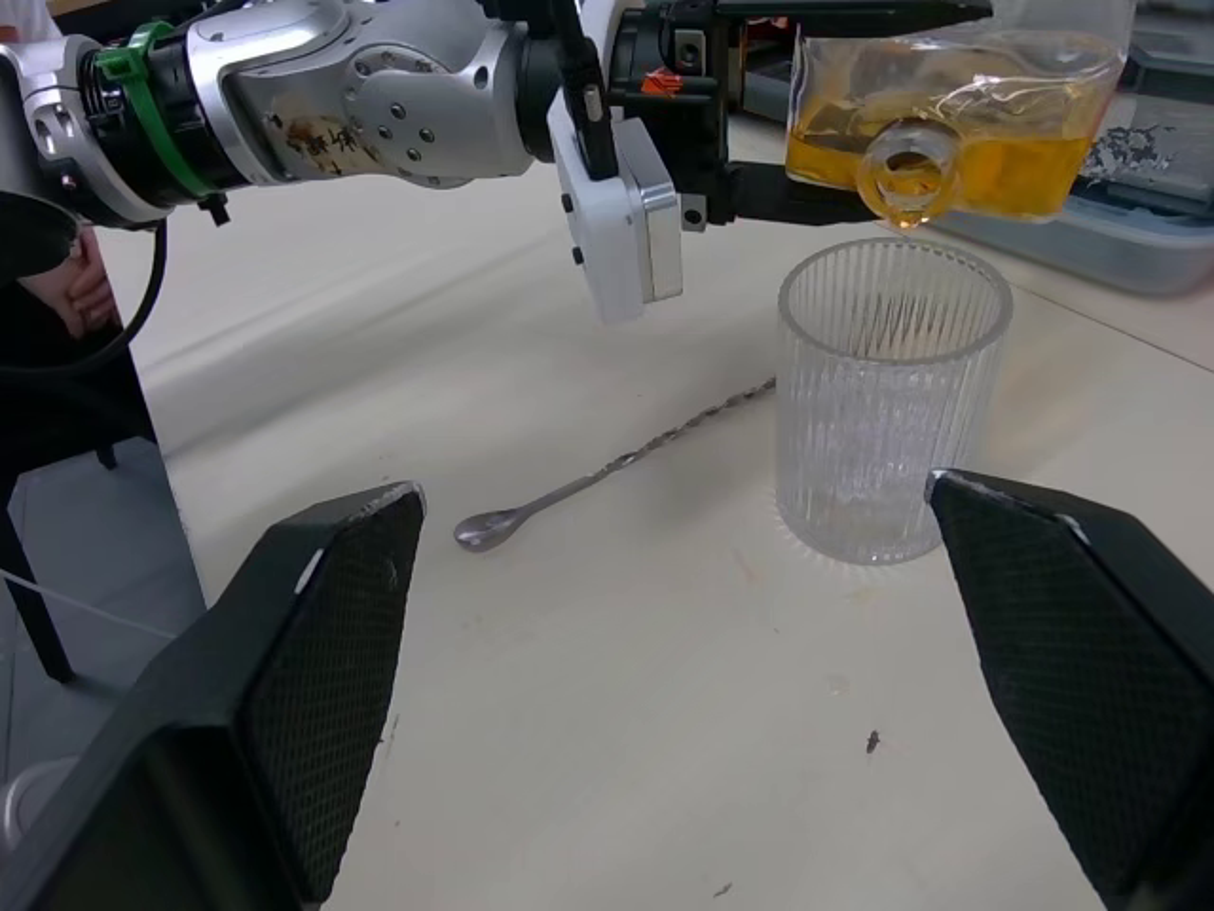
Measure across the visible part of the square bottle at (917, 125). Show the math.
Real size ≈ 8.6 cm
Endpoints: (788, 133), (1102, 114)
Size in pixels = √((1102 − 788)² + (133 − 114)²) = 315 px
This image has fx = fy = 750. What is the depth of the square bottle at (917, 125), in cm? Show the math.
Depth = focal length × real size / size in pixels = 750 × 8.6 / 315 = 20.5 cm
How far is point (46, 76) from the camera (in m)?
0.243
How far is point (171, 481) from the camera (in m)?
0.340
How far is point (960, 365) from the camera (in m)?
0.203
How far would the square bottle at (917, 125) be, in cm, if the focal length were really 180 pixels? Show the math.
Depth = focal length × real size / size in pixels = 180 × 8.6 / 315 = 4.9 cm
